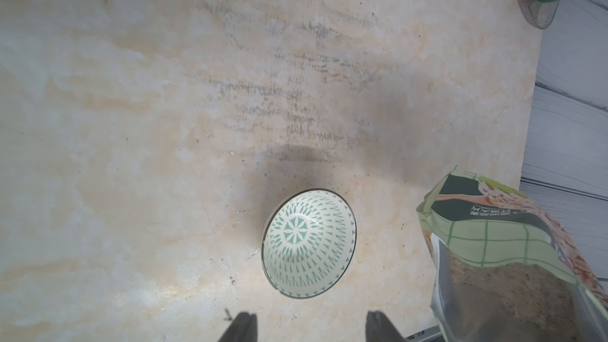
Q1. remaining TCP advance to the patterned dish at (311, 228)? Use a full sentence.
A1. For the fingertips to be even with the patterned dish at (311, 228), the arm must advance 19.8cm.

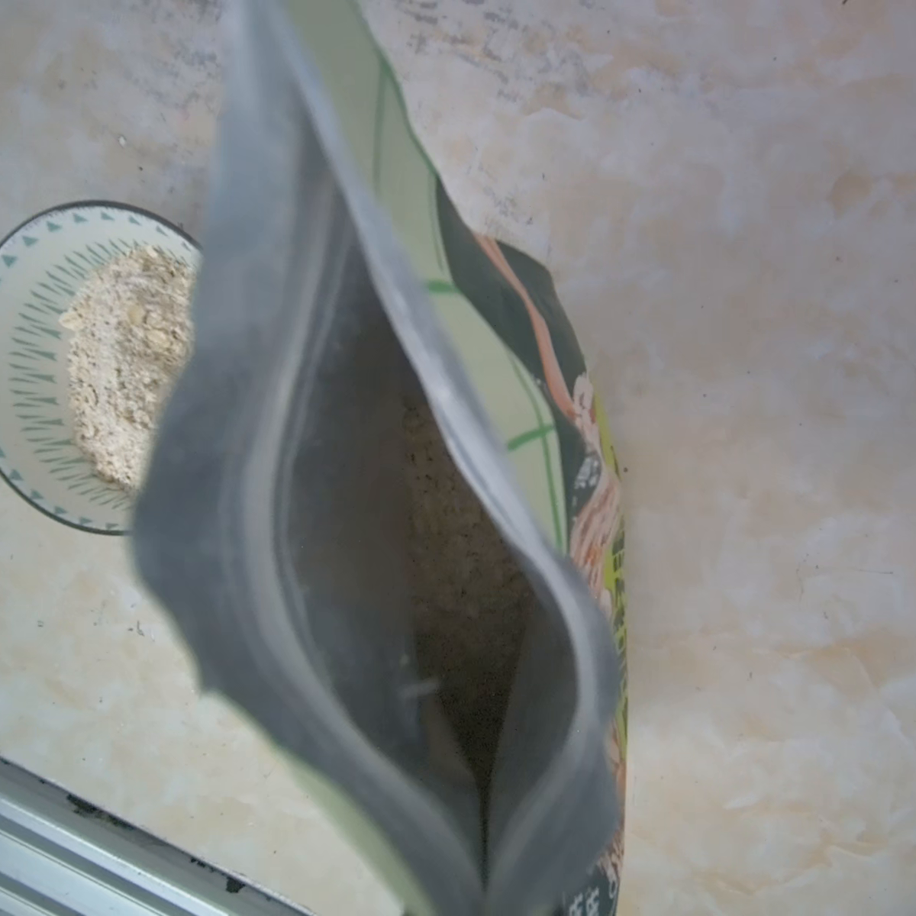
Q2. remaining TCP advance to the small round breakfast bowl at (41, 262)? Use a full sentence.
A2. For the fingertips to be even with the small round breakfast bowl at (41, 262), the arm must advance 14.7cm.

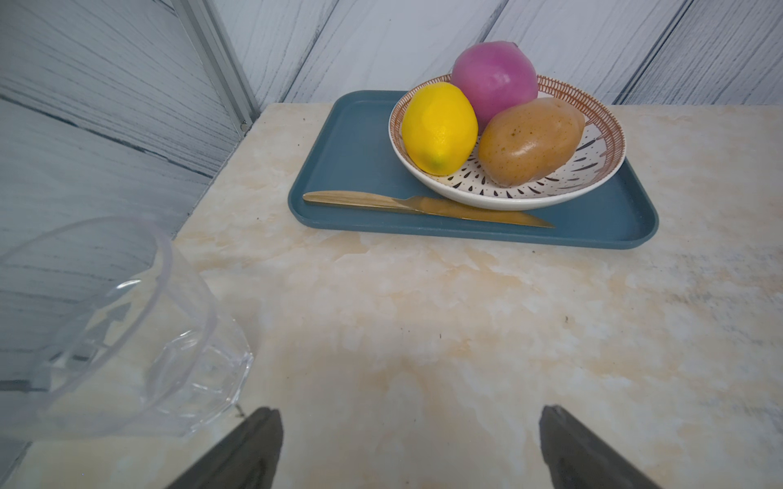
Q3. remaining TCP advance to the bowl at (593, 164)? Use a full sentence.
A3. For the fingertips to be even with the bowl at (593, 164), the arm must advance 17.0cm.

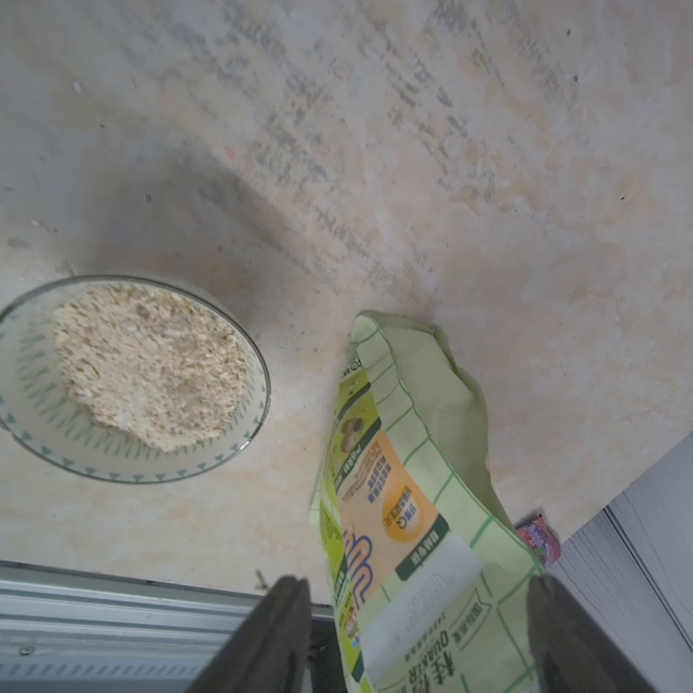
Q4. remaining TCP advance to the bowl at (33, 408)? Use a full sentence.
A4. For the fingertips to be even with the bowl at (33, 408), the arm must advance 9.9cm.

